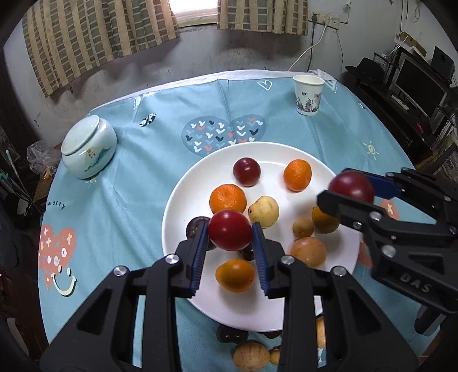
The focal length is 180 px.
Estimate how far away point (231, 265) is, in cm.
16.6
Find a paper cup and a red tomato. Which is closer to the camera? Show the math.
Paper cup: at (307, 85), depth ≈ 29.4 cm
Red tomato: at (229, 229), depth ≈ 11.1 cm
Depths: 11.1 < 29.4
Closer to the camera: red tomato
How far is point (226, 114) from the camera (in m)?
0.354
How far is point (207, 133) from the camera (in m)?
0.330
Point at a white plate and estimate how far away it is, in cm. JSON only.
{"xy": [248, 310], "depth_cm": 15.9}
